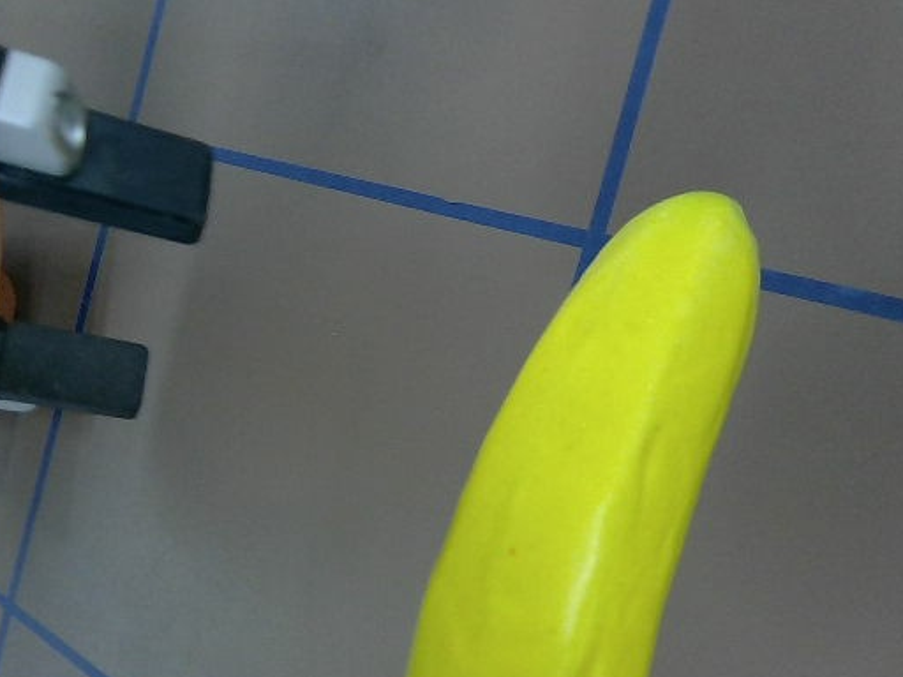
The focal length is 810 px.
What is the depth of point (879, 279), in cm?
36.8
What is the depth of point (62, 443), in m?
0.661
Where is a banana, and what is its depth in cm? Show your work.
Pixel: (558, 563)
Edge pixels: (475, 467), (687, 528)
Apparent size = √((687 - 475)² + (528 - 467)²) = 221 px
Real size ≈ 3.5 cm
Distance from the camera = focal length × real size / apparent size = 810 × 3.5 / 221 = 12.8 cm
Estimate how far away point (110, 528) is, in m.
0.624
